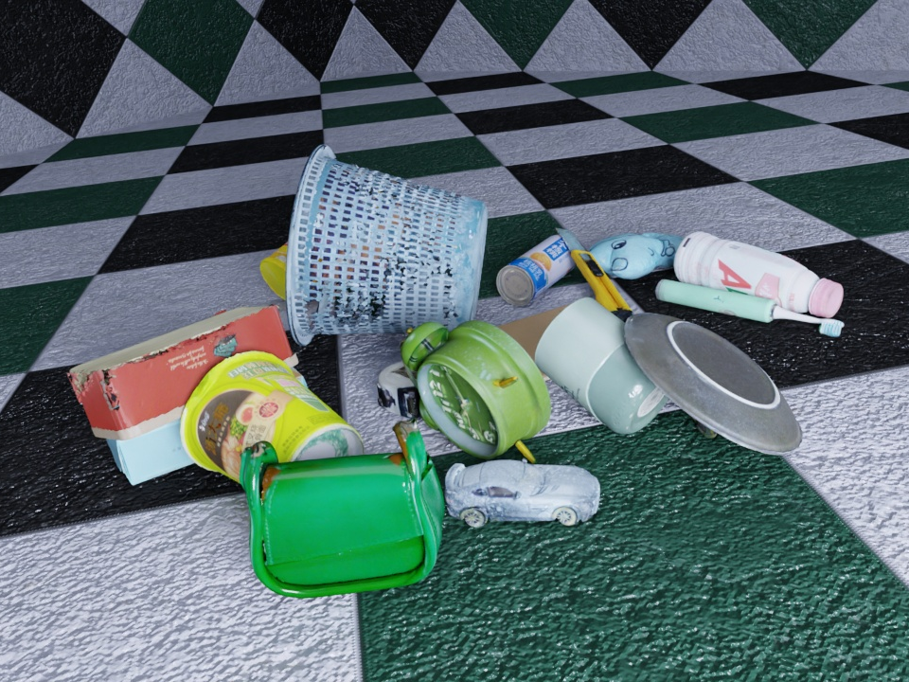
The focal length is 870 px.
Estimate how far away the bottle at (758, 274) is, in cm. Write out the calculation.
Edges: (675, 253), (843, 298)
Physical size: about 20.1 cm
Apparent size = sqrt((843 - 675)^2 + (298 - 253)^2) = 174 px
Distance from the camera = focal length * physical size / apparent size = 870 * 20.1 / 174 = 100.5 cm
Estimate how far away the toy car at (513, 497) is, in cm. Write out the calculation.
Edges: (444, 493), (601, 491)
Physical size: about 12.1 cm
Apparent size = sqrt((601 - 444)^2 + (493 - 491)^2) = 157 px
Distance from the camera = focal length * physical size / apparent size = 870 * 12.1 / 157 = 67.1 cm
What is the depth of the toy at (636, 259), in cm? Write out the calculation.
Edges: (590, 249), (679, 243)
Physical size: about 11.7 cm
Apparent size = sqrt((679 - 590)^2 + (249 - 243)^2) = 89 px
Distance from the camera = focal length * physical size / apparent size = 870 * 11.7 / 89 = 114.4 cm
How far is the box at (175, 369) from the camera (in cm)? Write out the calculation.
Edges: (83, 409), (286, 334)
Physical size: about 18.7 cm
Apparent size = sqrt((286 - 83)^2 + (409 - 334)^2) = 216 px
Distance from the camera = focal length * physical size / apparent size = 870 * 18.7 / 216 = 75.3 cm
